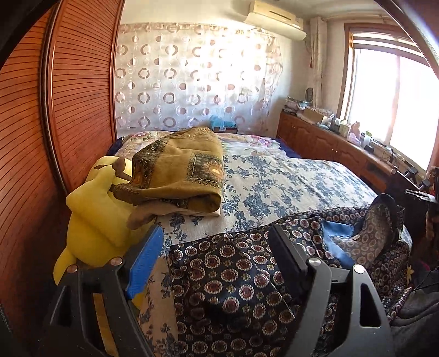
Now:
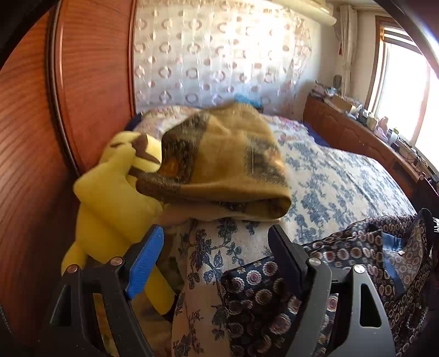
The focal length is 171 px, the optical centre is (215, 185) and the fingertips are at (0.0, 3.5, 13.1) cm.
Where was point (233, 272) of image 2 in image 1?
[175, 246]
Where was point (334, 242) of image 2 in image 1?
[263, 227]
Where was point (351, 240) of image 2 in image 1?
[280, 224]
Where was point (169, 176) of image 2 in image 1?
[136, 185]
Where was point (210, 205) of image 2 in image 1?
[163, 204]
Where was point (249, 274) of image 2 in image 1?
[187, 248]
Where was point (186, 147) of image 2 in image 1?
[147, 164]
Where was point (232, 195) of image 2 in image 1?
[175, 194]
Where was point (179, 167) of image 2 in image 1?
[143, 178]
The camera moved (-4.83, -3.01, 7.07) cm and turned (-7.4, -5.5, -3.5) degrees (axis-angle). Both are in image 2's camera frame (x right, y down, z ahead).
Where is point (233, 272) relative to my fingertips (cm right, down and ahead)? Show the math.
In image 1: (175, 246)
Lens distortion: large, but it mostly cancels out here
Corrected for the turn = (175, 246) rotated by (7.4, 5.5, 3.5) degrees = (190, 219)
Disparity in y = 219 − 272 = -53 px
Pixels from centre = 219 − 185 = 34 px
Depth = (focal length × move down − pixels from centre × move ahead) / disparity = (171 × (-3.01) − 34 × 7.07) / (-53) = (-514.71 − 240.38) / (-53) = -755.09 / (-53) = 14.2 cm
Right of the camera ≈ 1.7 cm
Down from the camera ≈ 8.0 cm
From the fingertips = (right, down, depth) − fingertips = (1.7, 8.0, 14.2) − (0.0, 3.5, 13.1) = (1.7, 4.5, 1.1) cm
Would the fingertips close on that exact spot? no
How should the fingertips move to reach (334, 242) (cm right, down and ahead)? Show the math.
In image 1: (263, 227)
Lens distortion: too large to triangulate
Depth by eye ≈ 15.5 cm
Right of the camera ≈ 14.0 cm
Down from the camera ≈ 6.7 cm
From the fingertips = (right, down, depth) − fingertips = (14.0, 6.7, 15.5) − (0.0, 3.5, 13.1) = (14.0, 3.2, 2.4) cm
Would the fingertips close on that exact spot? no
